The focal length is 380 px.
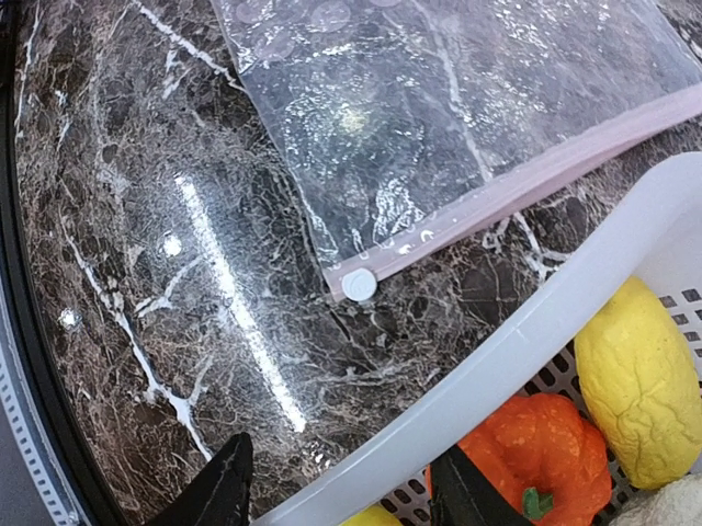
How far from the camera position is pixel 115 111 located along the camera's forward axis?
0.236 metres

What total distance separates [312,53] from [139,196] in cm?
14.4

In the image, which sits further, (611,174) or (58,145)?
(58,145)

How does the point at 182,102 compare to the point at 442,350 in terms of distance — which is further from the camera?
the point at 182,102

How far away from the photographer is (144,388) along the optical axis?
212mm

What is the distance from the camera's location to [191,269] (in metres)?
0.209

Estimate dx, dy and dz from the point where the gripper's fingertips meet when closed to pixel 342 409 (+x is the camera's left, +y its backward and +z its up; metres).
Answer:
(0.000, -0.091, -0.023)

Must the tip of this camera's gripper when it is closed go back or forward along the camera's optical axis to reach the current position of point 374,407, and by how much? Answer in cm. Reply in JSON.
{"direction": "forward", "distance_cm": 8.7}

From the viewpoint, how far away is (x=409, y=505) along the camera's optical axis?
0.533ft

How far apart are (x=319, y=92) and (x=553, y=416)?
0.196 meters

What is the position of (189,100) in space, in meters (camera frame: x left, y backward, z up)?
(0.101, -0.220, 0.109)

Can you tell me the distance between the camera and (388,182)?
187mm

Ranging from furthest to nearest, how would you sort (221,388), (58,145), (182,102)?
1. (58,145)
2. (182,102)
3. (221,388)

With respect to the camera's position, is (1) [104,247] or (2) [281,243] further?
(1) [104,247]

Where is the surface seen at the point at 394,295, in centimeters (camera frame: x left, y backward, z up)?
(-2.6, -18.3, -1.5)

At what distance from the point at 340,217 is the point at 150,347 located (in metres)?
0.144

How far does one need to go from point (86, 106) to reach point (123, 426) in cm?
25.6

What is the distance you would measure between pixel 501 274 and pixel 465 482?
123 millimetres

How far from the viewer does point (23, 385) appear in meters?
0.242

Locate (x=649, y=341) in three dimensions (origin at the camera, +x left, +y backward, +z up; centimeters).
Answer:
(-9.8, -9.0, -2.5)

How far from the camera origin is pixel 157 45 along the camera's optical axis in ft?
0.766

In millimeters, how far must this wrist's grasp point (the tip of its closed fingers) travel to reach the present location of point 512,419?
61

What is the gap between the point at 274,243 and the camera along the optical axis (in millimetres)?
198

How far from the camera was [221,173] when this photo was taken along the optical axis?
0.209 metres

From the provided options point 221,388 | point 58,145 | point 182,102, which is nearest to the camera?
point 221,388

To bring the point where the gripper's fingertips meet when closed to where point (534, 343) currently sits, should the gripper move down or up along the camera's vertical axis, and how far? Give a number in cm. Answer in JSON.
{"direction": "up", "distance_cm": 3.4}

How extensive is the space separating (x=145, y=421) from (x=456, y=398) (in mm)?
218
